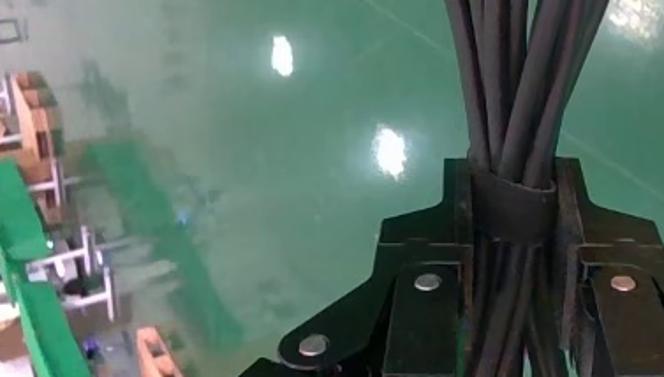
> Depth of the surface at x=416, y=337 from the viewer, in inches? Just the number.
4.3
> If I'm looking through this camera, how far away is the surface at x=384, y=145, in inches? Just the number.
29.9
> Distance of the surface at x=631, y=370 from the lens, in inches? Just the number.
3.8
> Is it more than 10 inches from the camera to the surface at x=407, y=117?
yep
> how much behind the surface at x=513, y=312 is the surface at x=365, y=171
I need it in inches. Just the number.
25.8
